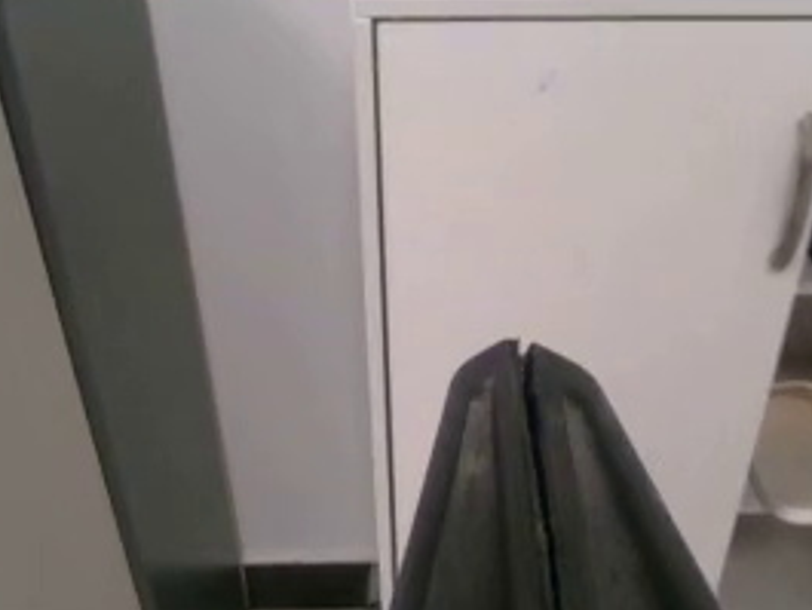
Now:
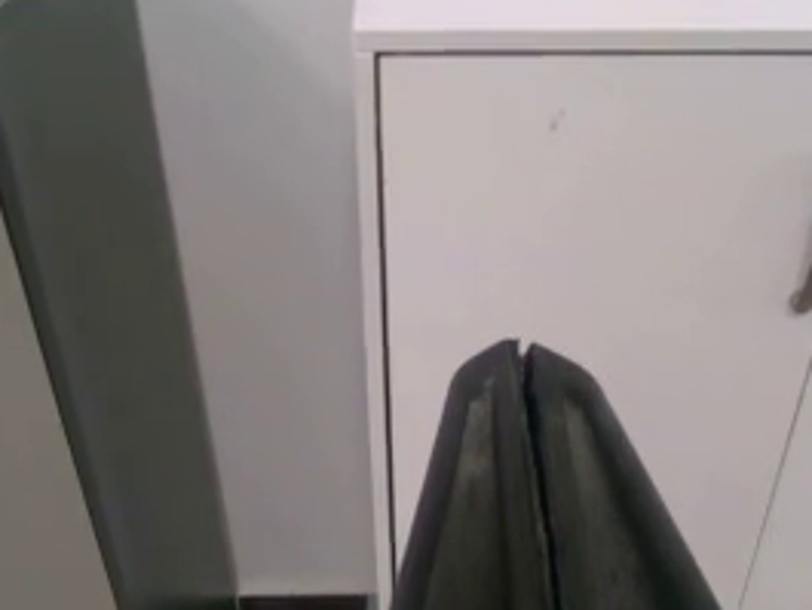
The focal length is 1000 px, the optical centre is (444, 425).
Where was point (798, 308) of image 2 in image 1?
[775, 265]
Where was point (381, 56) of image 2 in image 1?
[378, 22]
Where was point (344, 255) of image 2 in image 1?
[345, 229]
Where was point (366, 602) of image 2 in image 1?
[369, 571]
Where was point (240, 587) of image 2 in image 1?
[245, 555]
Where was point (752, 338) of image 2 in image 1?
[731, 299]
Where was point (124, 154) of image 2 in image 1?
[133, 127]
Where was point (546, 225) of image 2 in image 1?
[535, 186]
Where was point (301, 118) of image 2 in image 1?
[303, 94]
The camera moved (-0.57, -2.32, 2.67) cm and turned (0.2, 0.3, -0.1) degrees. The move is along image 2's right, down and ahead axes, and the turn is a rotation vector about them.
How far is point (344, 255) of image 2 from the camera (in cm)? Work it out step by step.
Same point in image 1: (345, 229)
Lens distortion: small
With the camera's turn undone = (345, 229) rotated by (-0.2, -0.3, 0.1) degrees = (340, 232)
Parallax in y = 232 - 255 = -23 px
Pixels from centre = 232 - 425 = -193 px
Depth = (focal length * move down - pixels from centre * move ahead) / parallax = (1000 * (-2.32) - (-193) * 2.67) / (-23) = (-2320 - (-515.31)) / (-23) = -1804.69 / (-23) = 78.5 cm
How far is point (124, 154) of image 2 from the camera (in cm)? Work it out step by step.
Same point in image 1: (133, 127)
Lens distortion: small
With the camera's turn undone = (133, 127) rotated by (-0.2, -0.3, 0.1) degrees = (128, 130)
Parallax in y = 130 - 154 = -24 px
Pixels from centre = 130 - 425 = -295 px
Depth = (focal length * move down - pixels from centre * move ahead) / parallax = (1000 * (-2.32) - (-295) * 2.67) / (-24) = (-2320 - (-787.65)) / (-24) = -1532.35 / (-24) = 63.8 cm
